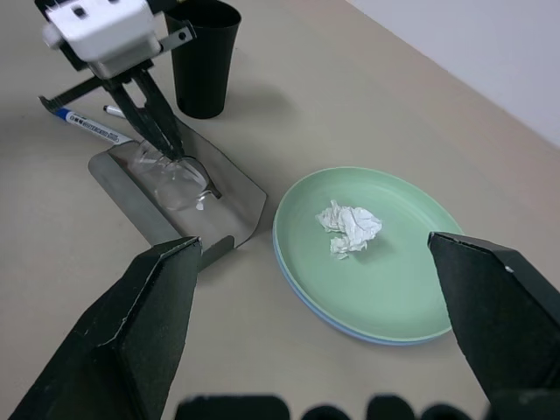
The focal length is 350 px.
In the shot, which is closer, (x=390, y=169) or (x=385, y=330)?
(x=385, y=330)

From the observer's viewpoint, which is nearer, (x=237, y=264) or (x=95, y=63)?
(x=95, y=63)

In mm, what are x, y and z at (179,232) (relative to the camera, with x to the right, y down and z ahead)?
(-80, 18, 289)

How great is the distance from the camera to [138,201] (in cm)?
29.9

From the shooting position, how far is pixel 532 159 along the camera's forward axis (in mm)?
523

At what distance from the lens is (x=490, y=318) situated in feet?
0.246

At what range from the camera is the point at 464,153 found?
1.610 ft

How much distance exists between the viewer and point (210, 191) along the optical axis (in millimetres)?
340

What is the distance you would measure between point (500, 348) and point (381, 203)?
12.12 inches

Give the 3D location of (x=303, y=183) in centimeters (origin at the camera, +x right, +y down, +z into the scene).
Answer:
(2.7, -2.7, 34.7)

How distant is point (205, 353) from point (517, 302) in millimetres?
226

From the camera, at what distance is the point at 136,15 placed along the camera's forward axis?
0.584 ft

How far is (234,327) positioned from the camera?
268mm

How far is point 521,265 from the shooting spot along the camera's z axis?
0.072 meters

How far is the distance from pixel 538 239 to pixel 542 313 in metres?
0.438

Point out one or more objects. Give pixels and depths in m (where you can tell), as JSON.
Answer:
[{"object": "stacked plates", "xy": [393, 289], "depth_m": 0.310}, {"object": "crumpled tissue", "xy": [350, 226], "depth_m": 0.316}, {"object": "black cup", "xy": [202, 56]}]

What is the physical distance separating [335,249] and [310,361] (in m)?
0.102
